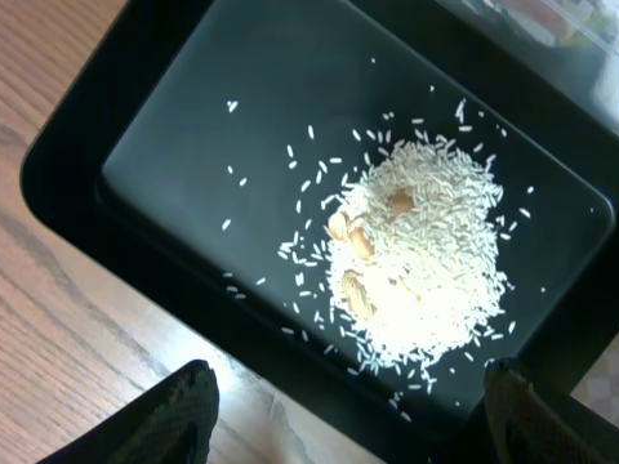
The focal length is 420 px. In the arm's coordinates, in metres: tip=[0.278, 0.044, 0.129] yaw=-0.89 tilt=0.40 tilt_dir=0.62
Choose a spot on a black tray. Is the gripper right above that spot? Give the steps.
Black tray: pixel (276, 56)
Where the gripper would land: (338, 281)
Gap right in the image ≈ -0.035 m
Gap up in the image ≈ 0.119 m
Image right, in the arm's axes = (cos(yaw), sin(yaw)) = (cos(-0.89), sin(-0.89)) = (0.629, -0.777)
Image up, in the arm's axes = (-sin(yaw), cos(yaw)) = (0.777, 0.629)
Move = gap right × image right + gap up × image up = -0.035 × (0.629, -0.777) + 0.119 × (0.777, 0.629) = (0.070, 0.102) m
Goal = tip + move = (0.278, 0.044) + (0.070, 0.102) = (0.348, 0.146) m
Distance to move = √(0.070² + 0.102²) = 0.124 m
Lined up (within 0.02 m)? 0.124 ≥ 0.02, so no
